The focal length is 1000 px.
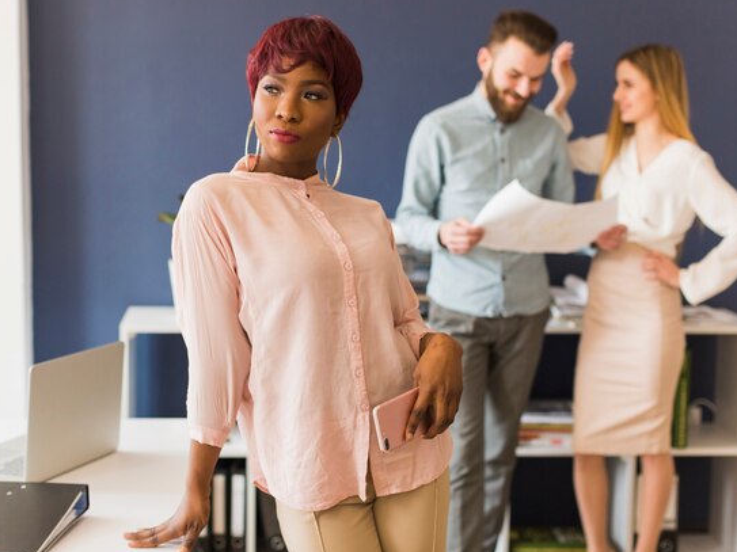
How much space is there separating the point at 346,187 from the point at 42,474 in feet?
5.48

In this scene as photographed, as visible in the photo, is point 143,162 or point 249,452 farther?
point 143,162

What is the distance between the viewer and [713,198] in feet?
8.99

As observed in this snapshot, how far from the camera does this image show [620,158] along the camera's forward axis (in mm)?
2835

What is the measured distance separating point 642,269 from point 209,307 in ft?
5.91

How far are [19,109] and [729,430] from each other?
2459 millimetres

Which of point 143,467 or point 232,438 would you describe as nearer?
point 143,467

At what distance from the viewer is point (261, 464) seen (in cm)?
140

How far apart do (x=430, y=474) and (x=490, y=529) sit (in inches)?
61.5

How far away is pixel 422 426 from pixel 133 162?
2068mm

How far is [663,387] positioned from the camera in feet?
9.33

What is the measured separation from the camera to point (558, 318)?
3.01 meters

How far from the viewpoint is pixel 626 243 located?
2818 mm

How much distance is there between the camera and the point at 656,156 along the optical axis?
9.04ft

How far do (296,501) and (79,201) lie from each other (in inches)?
81.8

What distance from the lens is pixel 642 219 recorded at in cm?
278

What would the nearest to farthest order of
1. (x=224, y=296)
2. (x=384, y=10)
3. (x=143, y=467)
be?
(x=224, y=296), (x=143, y=467), (x=384, y=10)

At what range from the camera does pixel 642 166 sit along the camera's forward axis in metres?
2.77

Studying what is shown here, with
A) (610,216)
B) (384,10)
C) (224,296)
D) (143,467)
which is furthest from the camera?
(384,10)

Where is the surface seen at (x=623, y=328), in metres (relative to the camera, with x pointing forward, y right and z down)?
(2.83, 0.72, 0.15)

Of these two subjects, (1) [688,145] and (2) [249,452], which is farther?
(1) [688,145]

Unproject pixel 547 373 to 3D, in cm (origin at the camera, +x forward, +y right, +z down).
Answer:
(339, 61, 33)

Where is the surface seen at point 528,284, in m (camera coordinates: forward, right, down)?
(2.74, 0.44, 0.02)
